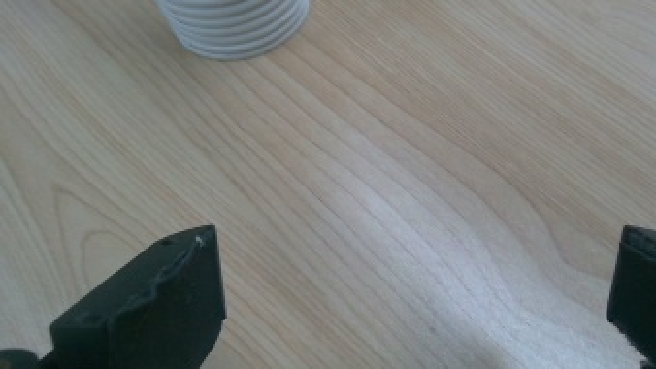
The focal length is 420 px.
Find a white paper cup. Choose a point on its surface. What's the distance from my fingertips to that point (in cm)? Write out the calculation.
Where the fingertips would meet: at (411, 241), depth ≈ 11.2 cm
White paper cup: at (231, 20), depth ≈ 18.7 cm
Ahead = object depth - fingertip depth = 18.7 - 11.2 = 7.5 cm
Right of the fingertips ≈ -7.4 cm
Down from the fingertips ≈ -9.4 cm
Total distance = √(ahead² + right² + down²) = √(7.5² + (-7.4)² + (-9.4)²) = 14.1 cm
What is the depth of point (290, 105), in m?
0.194
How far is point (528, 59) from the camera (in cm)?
19.9
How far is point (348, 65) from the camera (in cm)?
20.2
